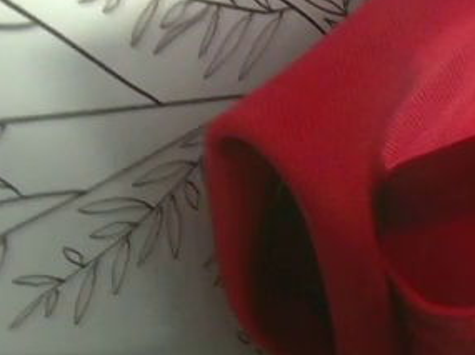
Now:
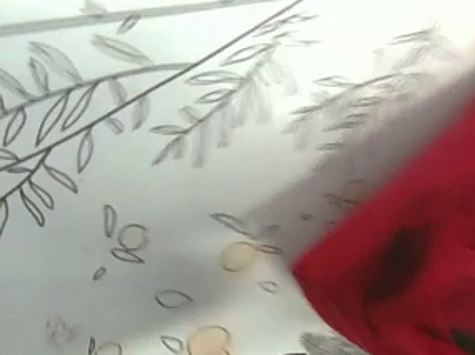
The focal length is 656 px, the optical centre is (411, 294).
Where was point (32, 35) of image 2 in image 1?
out of view
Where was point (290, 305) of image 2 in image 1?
out of view
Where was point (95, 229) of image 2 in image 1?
out of view
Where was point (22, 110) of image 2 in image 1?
out of view
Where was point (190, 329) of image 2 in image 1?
out of view
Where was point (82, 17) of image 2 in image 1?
out of view
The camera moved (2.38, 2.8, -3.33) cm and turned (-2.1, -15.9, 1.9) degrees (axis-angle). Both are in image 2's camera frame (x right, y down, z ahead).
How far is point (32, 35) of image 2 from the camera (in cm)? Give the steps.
Match in image 1: out of view, so can't triangulate
Depth: about 10.3 cm
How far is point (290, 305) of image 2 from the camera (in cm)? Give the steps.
Match in image 1: out of view, so can't triangulate
Depth: about 17.4 cm
